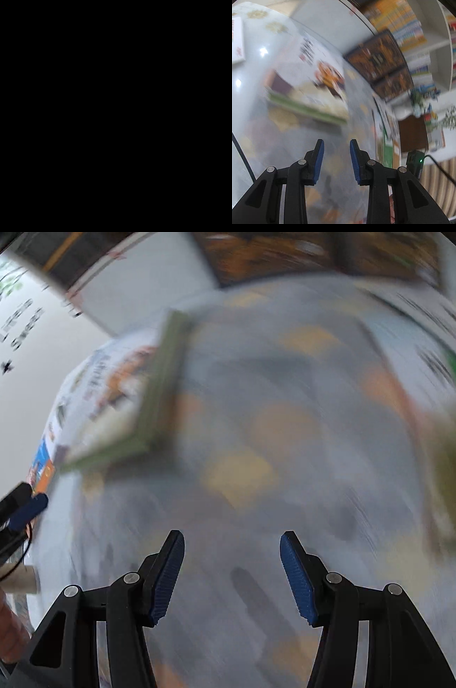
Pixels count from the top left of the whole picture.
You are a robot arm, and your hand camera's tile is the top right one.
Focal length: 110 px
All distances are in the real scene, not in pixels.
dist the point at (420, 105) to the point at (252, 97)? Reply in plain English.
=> The distance is about 84.8 centimeters.
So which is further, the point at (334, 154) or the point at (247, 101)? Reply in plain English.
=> The point at (334, 154) is further away.
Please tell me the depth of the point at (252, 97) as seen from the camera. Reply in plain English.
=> Close to 12.3 centimeters.
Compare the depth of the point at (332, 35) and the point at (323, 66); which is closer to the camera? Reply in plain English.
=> The point at (323, 66), it seems.
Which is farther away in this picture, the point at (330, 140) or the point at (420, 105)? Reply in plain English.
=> The point at (420, 105) is further away.
